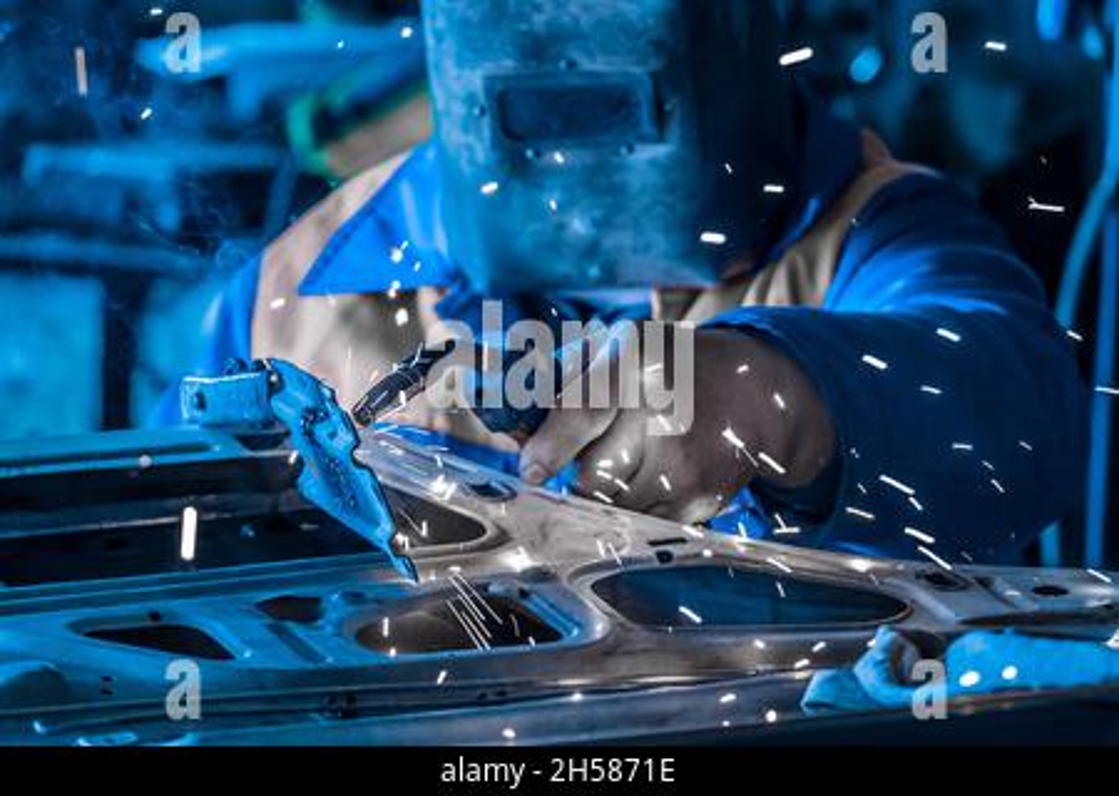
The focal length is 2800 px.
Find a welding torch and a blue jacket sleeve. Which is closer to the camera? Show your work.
Welding torch: at (421, 379), depth ~ 162.5 cm
Blue jacket sleeve: at (936, 384), depth ~ 194.7 cm
Comparison: 162.5 < 194.7
Answer: welding torch
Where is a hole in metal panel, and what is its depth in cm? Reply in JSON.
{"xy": [739, 600], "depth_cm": 152.3}
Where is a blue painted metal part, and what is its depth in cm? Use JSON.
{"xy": [309, 441], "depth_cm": 155.9}
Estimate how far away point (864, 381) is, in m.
1.867
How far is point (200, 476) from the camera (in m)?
1.636
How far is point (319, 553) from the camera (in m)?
1.539
